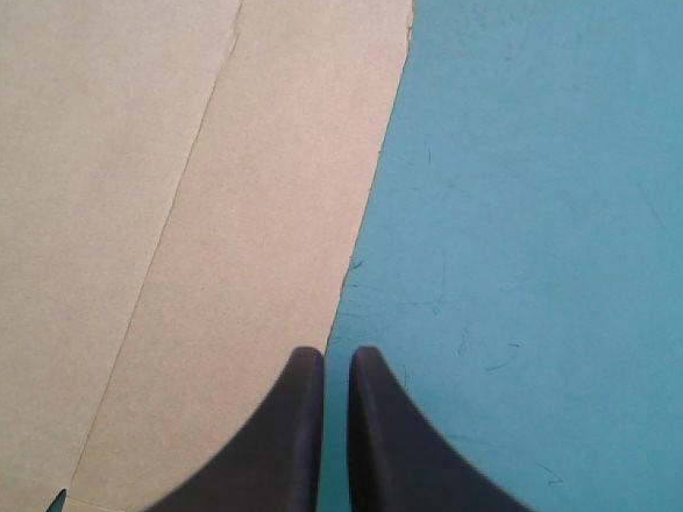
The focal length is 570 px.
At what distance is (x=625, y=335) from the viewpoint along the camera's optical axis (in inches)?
11.63

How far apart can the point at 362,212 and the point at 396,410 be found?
0.215 metres

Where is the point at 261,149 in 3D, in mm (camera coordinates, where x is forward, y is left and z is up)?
(307, 43, 57)

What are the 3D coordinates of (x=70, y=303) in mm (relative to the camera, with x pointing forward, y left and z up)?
(286, 135, -23)

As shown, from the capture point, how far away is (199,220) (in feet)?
0.977

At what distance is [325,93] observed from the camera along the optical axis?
0.315 meters

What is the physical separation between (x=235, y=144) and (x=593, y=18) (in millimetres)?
216

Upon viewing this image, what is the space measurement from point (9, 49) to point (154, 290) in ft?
0.521

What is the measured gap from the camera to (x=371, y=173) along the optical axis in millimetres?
307

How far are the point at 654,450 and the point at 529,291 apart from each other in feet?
0.307

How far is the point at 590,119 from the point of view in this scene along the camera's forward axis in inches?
12.51

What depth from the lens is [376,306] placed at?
0.965 feet

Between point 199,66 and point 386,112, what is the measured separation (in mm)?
107

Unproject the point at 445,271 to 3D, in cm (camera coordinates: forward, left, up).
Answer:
(29.9, -5.3, -0.8)

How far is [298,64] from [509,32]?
0.121m

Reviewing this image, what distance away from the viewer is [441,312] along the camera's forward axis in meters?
0.295

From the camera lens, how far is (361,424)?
92mm

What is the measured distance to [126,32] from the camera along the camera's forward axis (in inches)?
12.48
